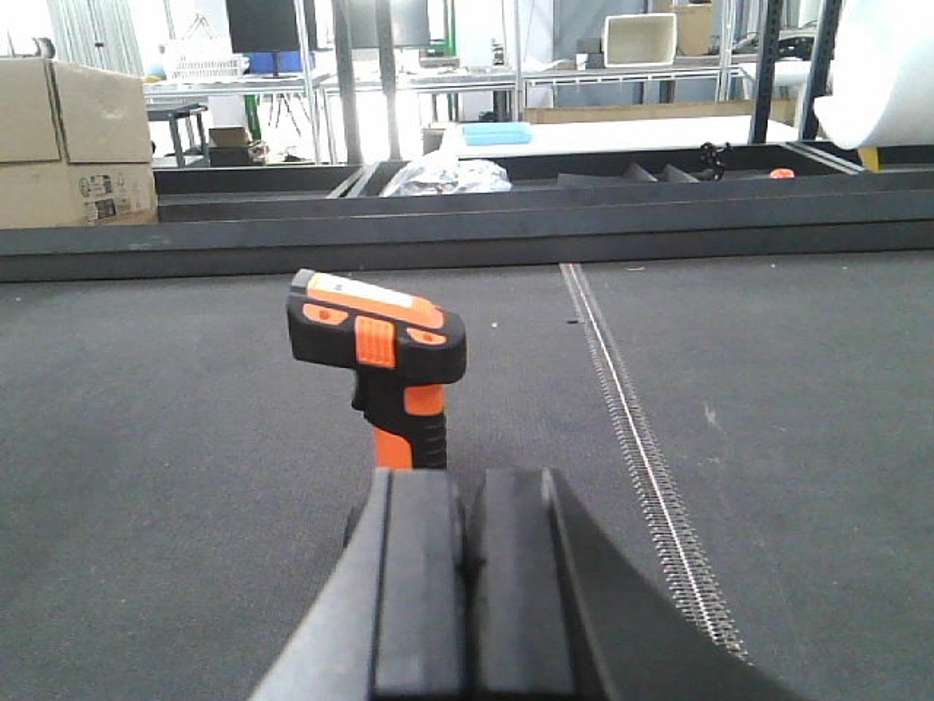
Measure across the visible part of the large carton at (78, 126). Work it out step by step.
True span ≈ 22.4 cm
Opposite edges: (78, 66), (78, 224)
Span in pixels = 224 - 66 = 158 px
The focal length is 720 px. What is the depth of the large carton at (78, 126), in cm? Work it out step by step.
Depth = focal length * true span / span in pixels = 720 * 22.4 / 158 = 102.1 cm
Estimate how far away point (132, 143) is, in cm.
118.9
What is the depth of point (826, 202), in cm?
95.3
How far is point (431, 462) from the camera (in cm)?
44.6
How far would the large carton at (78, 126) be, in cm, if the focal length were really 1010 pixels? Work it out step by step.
Depth = focal length * true span / span in pixels = 1010 * 22.4 / 158 = 143.2 cm
